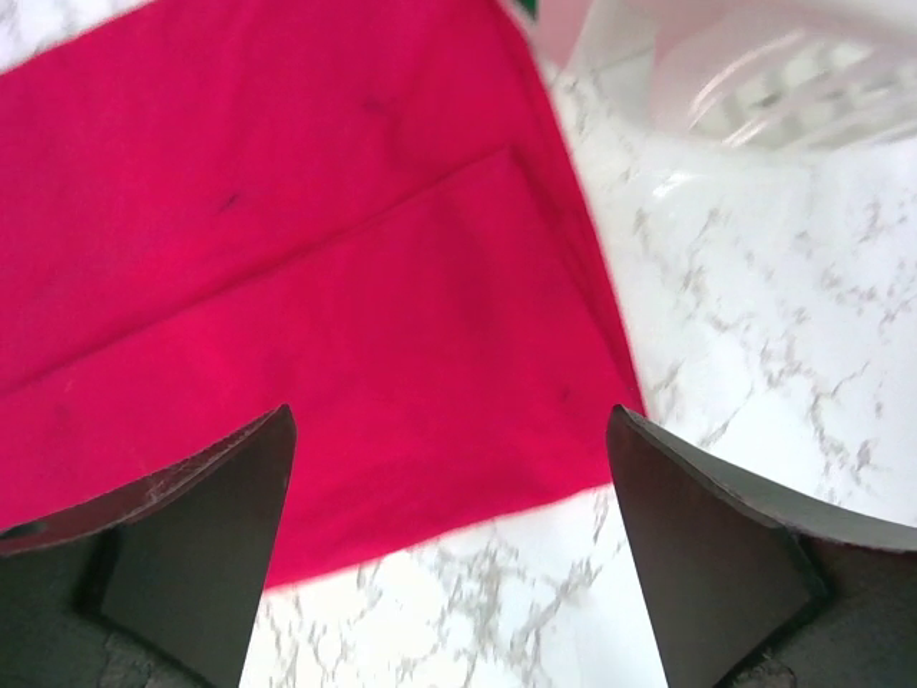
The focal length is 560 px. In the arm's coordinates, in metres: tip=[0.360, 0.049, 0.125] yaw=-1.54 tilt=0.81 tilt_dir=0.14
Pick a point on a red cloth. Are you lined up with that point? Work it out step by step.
Red cloth: at (310, 207)
Where the gripper would land if lowered straight down: (478, 376)
Gap right in the image: about -0.078 m
Gap up in the image: about 0.078 m
Image right, in the arm's axes = (cos(yaw), sin(yaw)) = (cos(-1.54), sin(-1.54)) = (0.031, -1.000)
Image up, in the arm's axes = (-sin(yaw), cos(yaw)) = (1.000, 0.031)
Move = gap right * image right + gap up * image up = -0.078 * (0.031, -1.000) + 0.078 * (1.000, 0.031) = (0.076, 0.080) m
New position = tip + move = (0.360, 0.049) + (0.076, 0.080) = (0.436, 0.129) m
Distance to move = sqrt(0.076^2 + 0.080^2) = 0.110 m
Lined up (within 0.02 m)? 0.110 >= 0.02, so no
